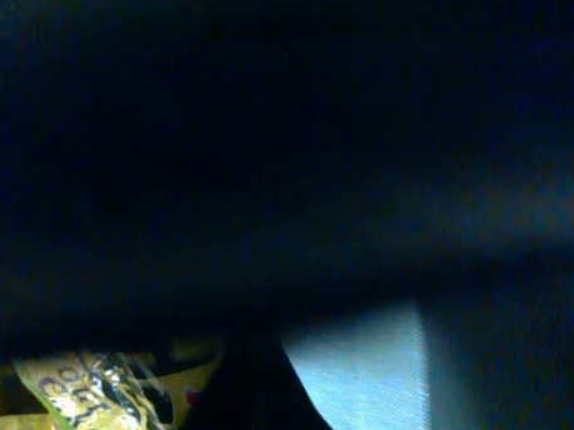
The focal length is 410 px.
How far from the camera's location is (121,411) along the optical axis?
0.105m

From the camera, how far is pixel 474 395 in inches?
4.51

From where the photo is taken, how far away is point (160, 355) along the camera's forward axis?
10.3 centimetres

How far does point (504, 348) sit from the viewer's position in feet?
0.369

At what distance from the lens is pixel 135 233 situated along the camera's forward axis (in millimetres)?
97

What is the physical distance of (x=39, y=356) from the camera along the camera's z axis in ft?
0.329

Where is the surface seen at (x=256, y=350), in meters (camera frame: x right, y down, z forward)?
(-0.006, 0.028, 0.084)

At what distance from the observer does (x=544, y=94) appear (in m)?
0.099

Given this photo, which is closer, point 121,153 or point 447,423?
point 121,153

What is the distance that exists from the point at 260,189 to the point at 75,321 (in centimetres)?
5.9

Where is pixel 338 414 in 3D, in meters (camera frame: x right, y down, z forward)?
(0.014, 0.055, 0.112)

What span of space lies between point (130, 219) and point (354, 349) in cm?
6.7

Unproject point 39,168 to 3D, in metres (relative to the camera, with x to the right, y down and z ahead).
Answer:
(-0.060, -0.011, 0.093)

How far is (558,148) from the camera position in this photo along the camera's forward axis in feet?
0.335

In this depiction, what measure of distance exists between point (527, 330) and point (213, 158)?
93mm

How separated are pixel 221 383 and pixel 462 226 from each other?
0.227 ft

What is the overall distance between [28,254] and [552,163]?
130 millimetres

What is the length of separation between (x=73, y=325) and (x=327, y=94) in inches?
3.39

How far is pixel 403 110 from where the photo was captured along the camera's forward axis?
3.85 inches
